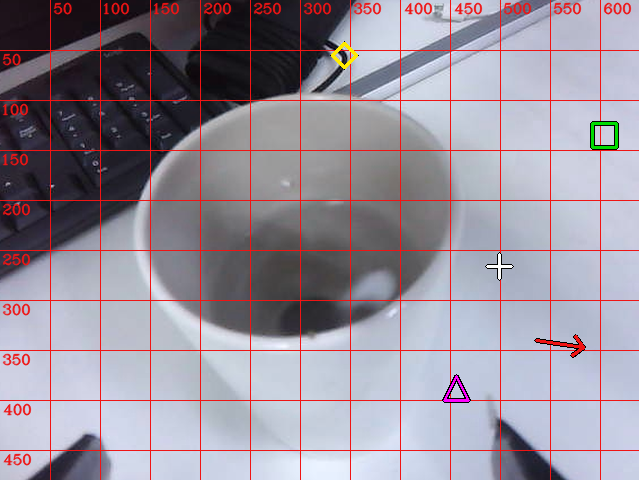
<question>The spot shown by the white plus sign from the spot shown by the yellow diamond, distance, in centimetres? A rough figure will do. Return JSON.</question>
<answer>{"estimate_cm": 19}</answer>
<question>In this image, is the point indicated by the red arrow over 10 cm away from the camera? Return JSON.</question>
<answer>{"estimate": true}</answer>
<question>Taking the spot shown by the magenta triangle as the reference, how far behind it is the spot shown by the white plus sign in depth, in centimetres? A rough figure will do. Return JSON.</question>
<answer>{"estimate_cm": 3}</answer>
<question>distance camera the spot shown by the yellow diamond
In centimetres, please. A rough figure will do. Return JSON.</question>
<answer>{"estimate_cm": 36}</answer>
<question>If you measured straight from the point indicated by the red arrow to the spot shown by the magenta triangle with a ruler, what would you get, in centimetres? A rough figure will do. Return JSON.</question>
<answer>{"estimate_cm": 6}</answer>
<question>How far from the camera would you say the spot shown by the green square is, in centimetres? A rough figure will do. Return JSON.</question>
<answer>{"estimate_cm": 30}</answer>
